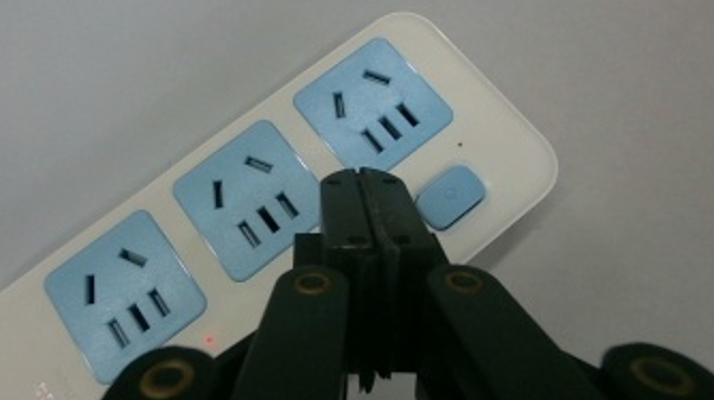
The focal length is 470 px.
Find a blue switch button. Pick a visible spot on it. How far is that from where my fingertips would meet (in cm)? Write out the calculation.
Where the fingertips would meet: at (360, 206), depth ≈ 11.4 cm
Blue switch button: at (449, 197), depth ≈ 12.5 cm
Ahead = object depth - fingertip depth = 12.5 - 11.4 = 1.1 cm
Right of the fingertips ≈ 2.5 cm
Down from the fingertips ≈ -0.1 cm
Straight-line distance = √(ahead² + right² + down²) = √(1.1² + 2.5² + (-0.1)²) = 2.7 cm
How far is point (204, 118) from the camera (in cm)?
17.0
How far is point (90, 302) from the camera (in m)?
0.123
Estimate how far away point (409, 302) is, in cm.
7.7
